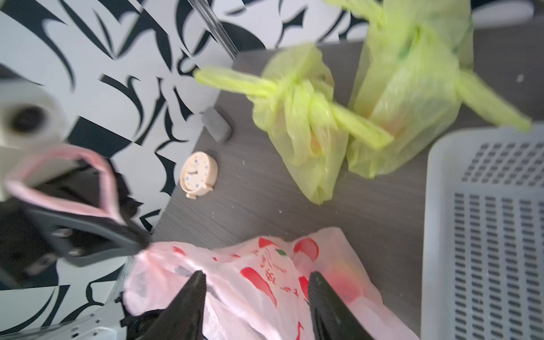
Depth of the grey block at x=216, y=128 minus depth of the spot at pixel x=343, y=228? I need it in mm. 241
Depth of the spot at pixel x=184, y=172 minus depth of the spot at pixel x=433, y=43? I need it in mm. 393
Depth of the spot at pixel x=170, y=229 minus depth of the spot at pixel x=59, y=246? I need it in mm. 459
Depth of the spot at pixel x=256, y=218 minus depth of the spot at pixel x=390, y=67? I need it in mm. 210
